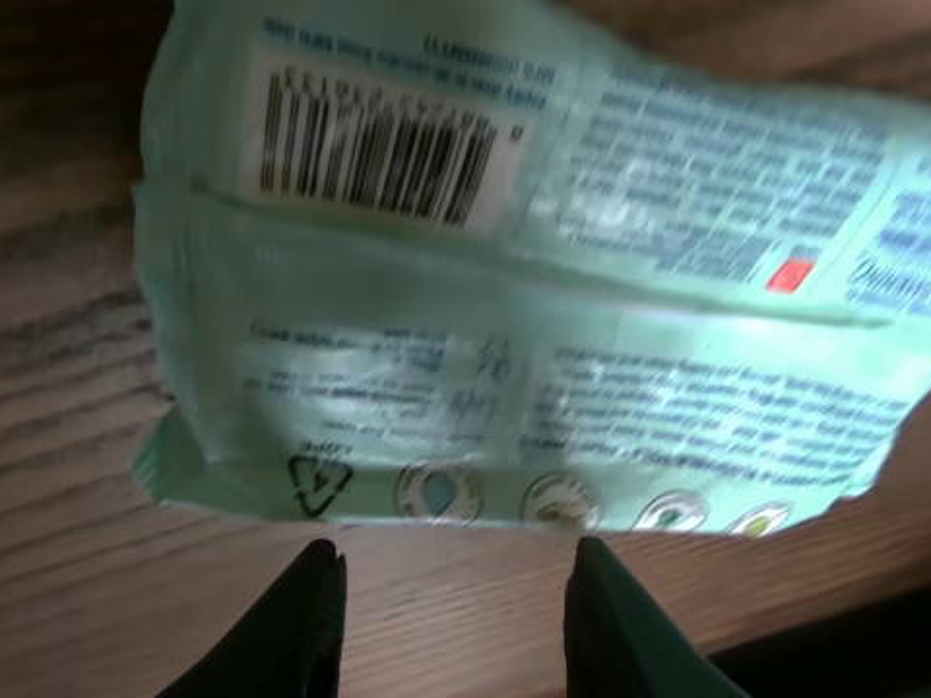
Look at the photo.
Operator: Need the barcode located at (379,148)'s length. Use inches.
Robot: 1.1 inches
Operator: How wide must the gripper open to fit around the barcode located at (379,148) (inches)?
Robot: 0.5 inches
